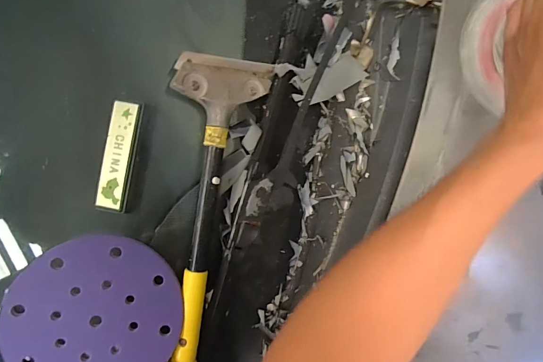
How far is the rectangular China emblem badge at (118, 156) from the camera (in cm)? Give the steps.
Endpoints: (128, 101), (108, 210)
Real span ~ 11.3 cm
Span in pixels = sqrt((128 - 108)**2 + (210 - 101)**2) = 111 px
Focal length ~ 350 px
Distance = focal length * real span / span in pixels = 350 * 11.3 / 111 = 35.6 cm
